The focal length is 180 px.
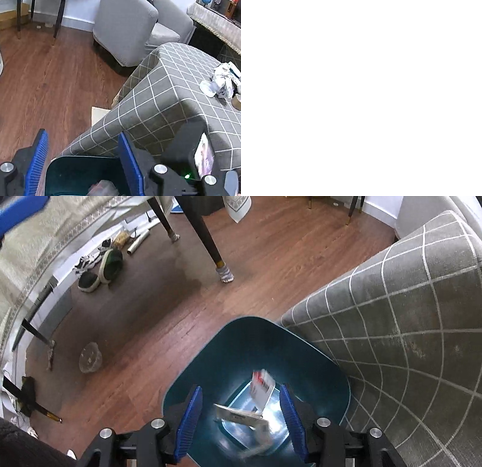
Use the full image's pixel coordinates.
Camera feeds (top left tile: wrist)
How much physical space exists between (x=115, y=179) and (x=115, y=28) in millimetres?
977

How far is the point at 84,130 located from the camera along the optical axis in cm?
81.1

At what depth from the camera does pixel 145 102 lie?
330mm

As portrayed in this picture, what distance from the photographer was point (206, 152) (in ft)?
0.54

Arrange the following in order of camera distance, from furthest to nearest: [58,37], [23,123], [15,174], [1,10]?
[1,10] > [58,37] > [23,123] > [15,174]

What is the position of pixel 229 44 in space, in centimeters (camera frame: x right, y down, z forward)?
(90.0, -39.3, 118.3)

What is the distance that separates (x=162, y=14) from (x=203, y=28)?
1.611ft

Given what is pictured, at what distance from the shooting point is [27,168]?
77 mm

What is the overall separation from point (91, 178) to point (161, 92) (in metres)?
0.35

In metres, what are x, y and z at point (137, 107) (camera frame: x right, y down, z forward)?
(0.033, 0.018, 0.335)

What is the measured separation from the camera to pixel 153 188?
7.6 cm

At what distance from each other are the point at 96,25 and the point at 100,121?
3.576ft

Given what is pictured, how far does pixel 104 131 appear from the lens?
1.215 feet

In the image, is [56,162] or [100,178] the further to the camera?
[100,178]

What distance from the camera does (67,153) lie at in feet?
1.41

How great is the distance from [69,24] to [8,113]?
1.25 metres

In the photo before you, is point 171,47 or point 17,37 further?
point 17,37

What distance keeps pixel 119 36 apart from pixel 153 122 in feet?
3.08

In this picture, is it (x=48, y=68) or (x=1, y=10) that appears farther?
(x=1, y=10)

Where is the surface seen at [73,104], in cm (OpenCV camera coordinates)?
(-24.2, 3.6, 90.4)

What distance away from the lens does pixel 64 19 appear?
5.195 feet

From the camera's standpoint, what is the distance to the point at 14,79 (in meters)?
0.86

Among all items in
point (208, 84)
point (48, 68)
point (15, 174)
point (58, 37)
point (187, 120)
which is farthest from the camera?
point (58, 37)
